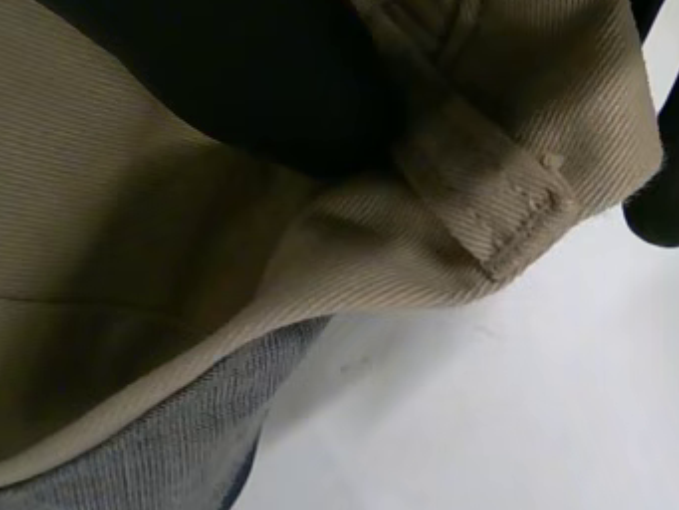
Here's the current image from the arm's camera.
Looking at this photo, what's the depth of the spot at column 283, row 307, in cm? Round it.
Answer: About 10 cm
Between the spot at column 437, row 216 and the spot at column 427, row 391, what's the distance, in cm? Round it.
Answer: About 11 cm
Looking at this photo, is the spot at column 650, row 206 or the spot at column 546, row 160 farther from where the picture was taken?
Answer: The spot at column 650, row 206
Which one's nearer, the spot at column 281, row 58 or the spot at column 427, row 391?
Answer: The spot at column 281, row 58
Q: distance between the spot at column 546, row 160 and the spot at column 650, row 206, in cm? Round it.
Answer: About 5 cm
